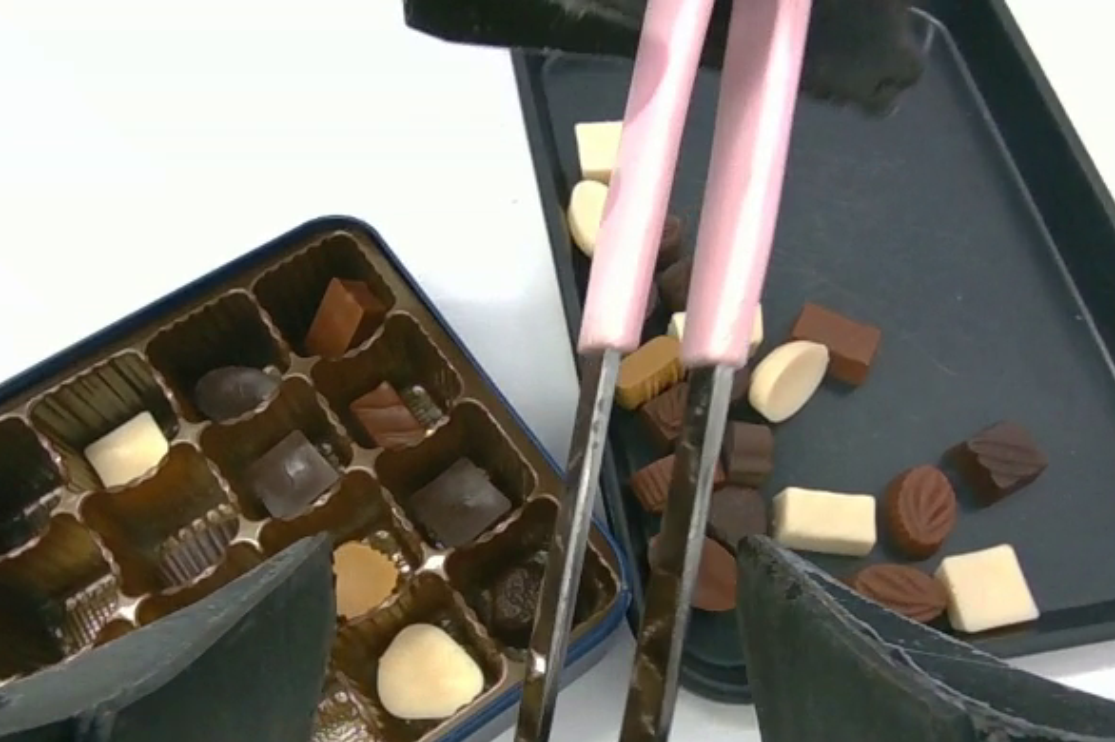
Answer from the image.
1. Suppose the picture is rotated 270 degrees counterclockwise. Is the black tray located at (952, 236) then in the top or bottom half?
Bottom
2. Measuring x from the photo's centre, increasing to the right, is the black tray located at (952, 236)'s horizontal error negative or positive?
Positive
